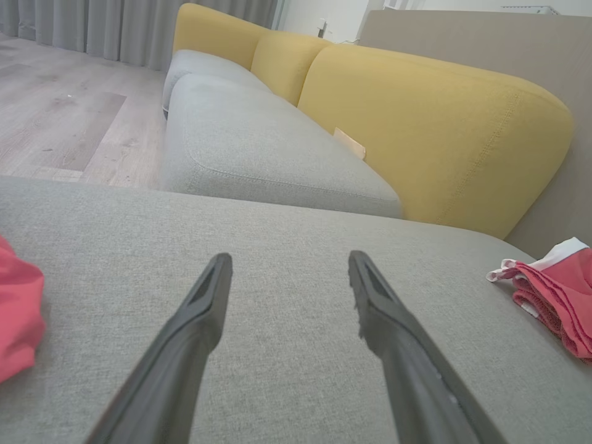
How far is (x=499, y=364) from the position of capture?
264 millimetres

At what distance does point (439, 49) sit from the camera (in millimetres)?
1214

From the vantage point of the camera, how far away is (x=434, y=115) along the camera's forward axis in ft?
2.61

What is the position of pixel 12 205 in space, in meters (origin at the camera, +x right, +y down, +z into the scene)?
(-0.256, -0.016, 0.258)

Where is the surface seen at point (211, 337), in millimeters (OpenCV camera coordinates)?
(-23, 31, 79)

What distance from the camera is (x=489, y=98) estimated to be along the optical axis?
26.88 inches

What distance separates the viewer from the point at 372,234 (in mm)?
425

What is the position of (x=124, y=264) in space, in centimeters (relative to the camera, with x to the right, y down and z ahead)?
(-13.3, 3.3, 22.8)

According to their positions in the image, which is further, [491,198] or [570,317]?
[491,198]

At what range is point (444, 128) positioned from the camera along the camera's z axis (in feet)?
2.48

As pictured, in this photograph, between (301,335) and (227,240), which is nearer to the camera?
(301,335)

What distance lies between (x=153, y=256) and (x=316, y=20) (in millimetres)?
2584

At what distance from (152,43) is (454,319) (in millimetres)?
3762

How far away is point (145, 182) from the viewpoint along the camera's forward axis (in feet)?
3.66

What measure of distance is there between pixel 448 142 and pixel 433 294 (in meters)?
0.55

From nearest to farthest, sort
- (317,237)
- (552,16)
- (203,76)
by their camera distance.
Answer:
1. (317,237)
2. (552,16)
3. (203,76)

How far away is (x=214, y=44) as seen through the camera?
2.50 meters

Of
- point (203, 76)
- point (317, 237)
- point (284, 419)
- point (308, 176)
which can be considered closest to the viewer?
point (284, 419)

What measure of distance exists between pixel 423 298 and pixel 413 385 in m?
0.28

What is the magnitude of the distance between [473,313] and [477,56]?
108.9 cm

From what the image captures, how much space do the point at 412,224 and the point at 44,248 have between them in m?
0.50

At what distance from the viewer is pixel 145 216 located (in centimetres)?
29.8

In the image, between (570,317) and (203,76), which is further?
(203,76)
